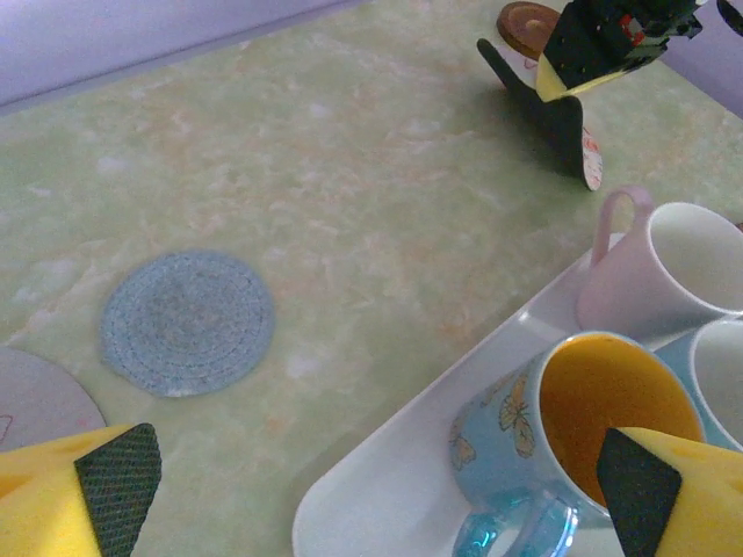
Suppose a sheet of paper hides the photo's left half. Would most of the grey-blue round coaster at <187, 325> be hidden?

yes

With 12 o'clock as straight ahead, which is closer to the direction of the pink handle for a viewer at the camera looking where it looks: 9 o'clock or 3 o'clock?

3 o'clock

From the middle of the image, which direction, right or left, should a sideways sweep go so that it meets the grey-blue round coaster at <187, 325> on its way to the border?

left

